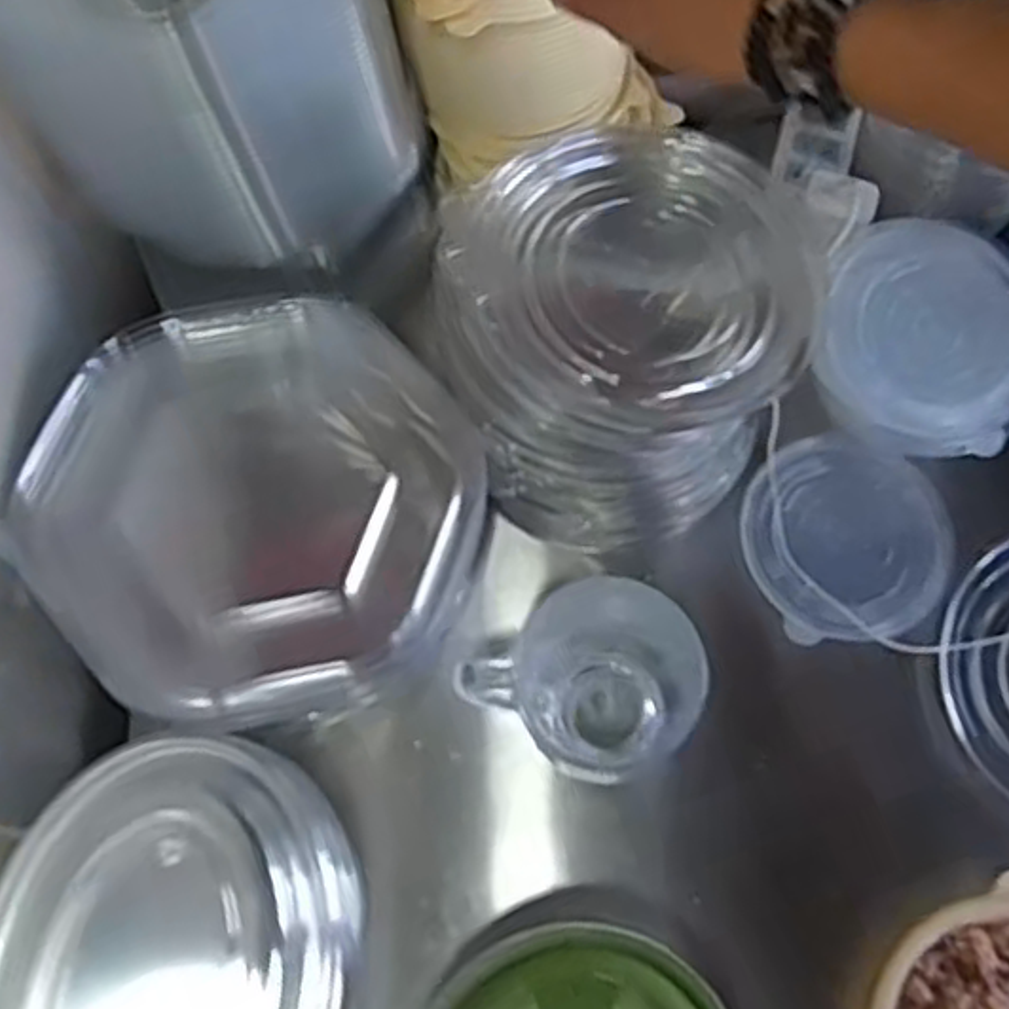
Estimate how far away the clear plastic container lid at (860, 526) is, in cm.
73.2
